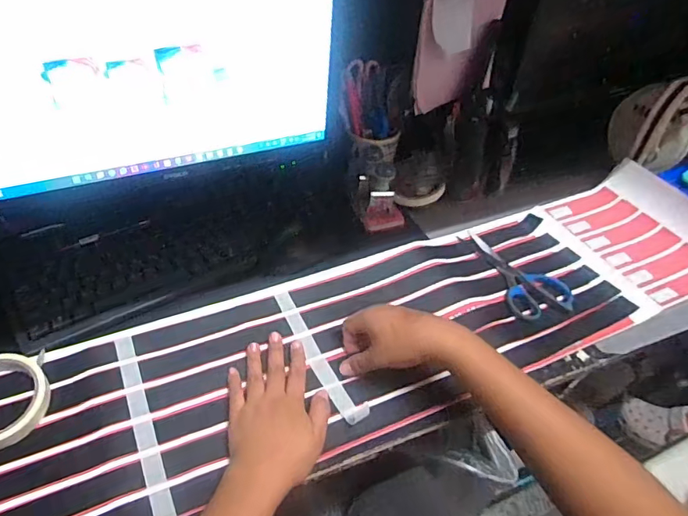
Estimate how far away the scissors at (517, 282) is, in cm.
61.6
